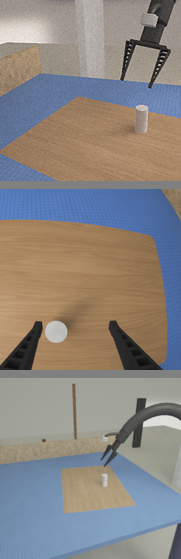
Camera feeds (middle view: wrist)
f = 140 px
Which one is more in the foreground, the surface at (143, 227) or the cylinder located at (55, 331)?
The cylinder located at (55, 331), it seems.
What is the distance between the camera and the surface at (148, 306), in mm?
Approximately 323 millimeters.
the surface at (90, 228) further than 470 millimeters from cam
no
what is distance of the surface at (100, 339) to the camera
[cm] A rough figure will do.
The camera is 27 centimeters from the surface at (100, 339).
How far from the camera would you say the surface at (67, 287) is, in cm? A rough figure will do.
Looks like 28 centimeters.
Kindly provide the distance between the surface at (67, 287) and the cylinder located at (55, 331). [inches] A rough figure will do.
Best guess: 4 inches.
